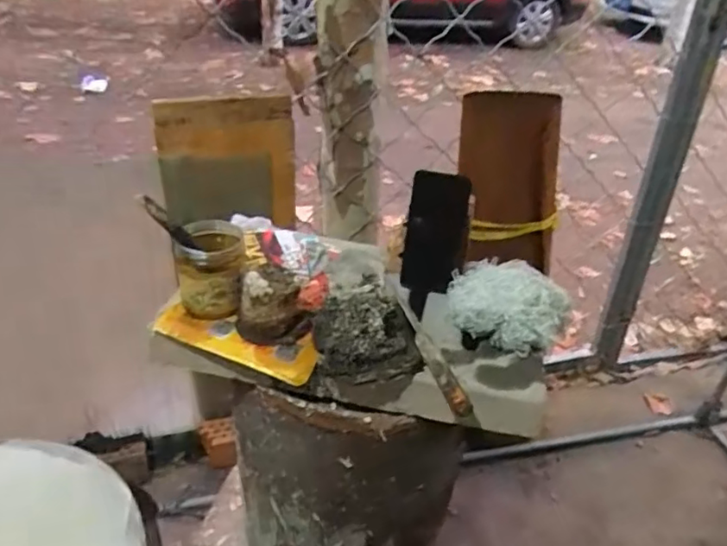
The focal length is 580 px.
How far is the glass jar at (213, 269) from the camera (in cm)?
73.2
